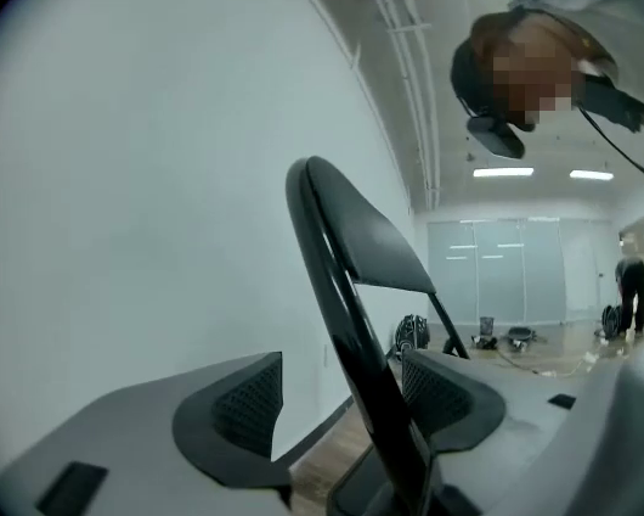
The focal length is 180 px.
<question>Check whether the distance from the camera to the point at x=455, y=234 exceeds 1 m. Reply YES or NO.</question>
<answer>YES</answer>
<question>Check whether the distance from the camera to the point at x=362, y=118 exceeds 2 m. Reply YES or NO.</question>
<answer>NO</answer>
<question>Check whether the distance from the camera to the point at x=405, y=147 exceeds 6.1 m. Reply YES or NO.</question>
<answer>NO</answer>
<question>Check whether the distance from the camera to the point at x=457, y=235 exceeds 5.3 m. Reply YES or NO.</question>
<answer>NO</answer>
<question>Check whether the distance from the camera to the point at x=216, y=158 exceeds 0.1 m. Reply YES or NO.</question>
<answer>YES</answer>
